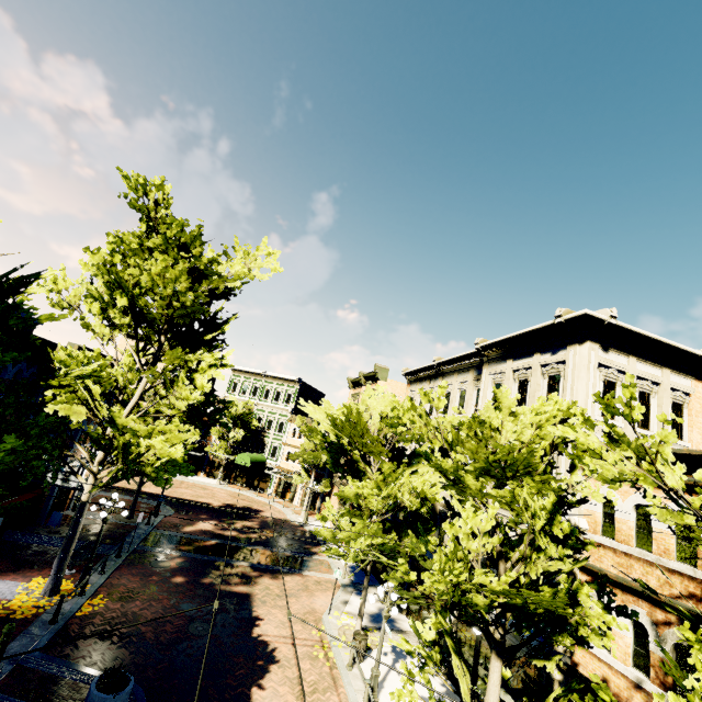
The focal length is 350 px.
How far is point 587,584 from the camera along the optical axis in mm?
7059

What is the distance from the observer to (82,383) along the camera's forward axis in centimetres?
1247

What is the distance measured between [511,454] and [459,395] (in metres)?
13.1

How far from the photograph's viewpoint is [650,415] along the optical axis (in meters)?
12.7

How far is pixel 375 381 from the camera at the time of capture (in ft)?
112

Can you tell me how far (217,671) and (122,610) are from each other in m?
5.00

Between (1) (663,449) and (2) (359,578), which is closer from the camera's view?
(1) (663,449)

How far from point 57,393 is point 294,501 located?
31509 mm

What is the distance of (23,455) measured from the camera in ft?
19.9

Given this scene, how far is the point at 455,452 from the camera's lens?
8.72 meters

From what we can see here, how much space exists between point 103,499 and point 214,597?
22.2 feet

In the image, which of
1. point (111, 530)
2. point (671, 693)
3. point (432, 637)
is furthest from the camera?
point (111, 530)

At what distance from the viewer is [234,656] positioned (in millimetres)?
12703

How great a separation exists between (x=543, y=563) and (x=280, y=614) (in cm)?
1316

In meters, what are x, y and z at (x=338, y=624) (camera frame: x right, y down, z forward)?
(-0.58, 12.63, 16.20)

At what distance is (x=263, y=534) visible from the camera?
27.1 meters

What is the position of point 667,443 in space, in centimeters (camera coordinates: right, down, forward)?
(437, 128, 484)

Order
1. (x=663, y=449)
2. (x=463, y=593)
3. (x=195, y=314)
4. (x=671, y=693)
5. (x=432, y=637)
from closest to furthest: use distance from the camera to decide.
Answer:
1. (x=671, y=693)
2. (x=663, y=449)
3. (x=463, y=593)
4. (x=432, y=637)
5. (x=195, y=314)

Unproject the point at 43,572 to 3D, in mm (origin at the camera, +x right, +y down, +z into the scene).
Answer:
(-13087, 9401, 14930)

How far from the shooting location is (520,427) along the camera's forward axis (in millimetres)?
7391

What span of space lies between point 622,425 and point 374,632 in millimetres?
14081

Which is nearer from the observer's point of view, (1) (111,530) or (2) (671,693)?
(2) (671,693)

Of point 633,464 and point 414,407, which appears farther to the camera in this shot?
point 414,407
